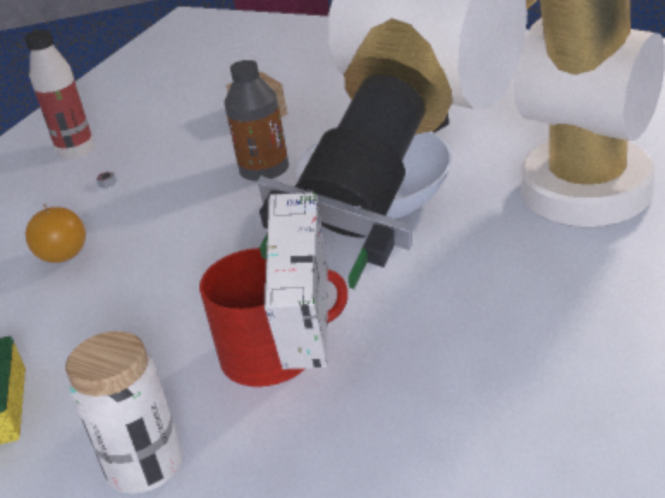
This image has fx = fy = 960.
* **distance camera to the jar @ (124, 411):** 689mm
* **further back: the box @ (296, 280) or the spot at pixel (231, 354):** The spot at pixel (231, 354)
* **viewer distance to the bottle @ (255, 124):** 1059mm
* **line length the bottle @ (255, 124) to the box @ (296, 280):** 524mm
* **depth of the spot at pixel (607, 163):** 931mm
* **farther one between the spot at pixel (444, 42) and the spot at pixel (36, 48):** The spot at pixel (36, 48)
* **closer to viewer the spot at pixel (117, 67) vs the spot at pixel (224, 222):** The spot at pixel (224, 222)
* **the spot at pixel (449, 267) distance from lens:** 924mm
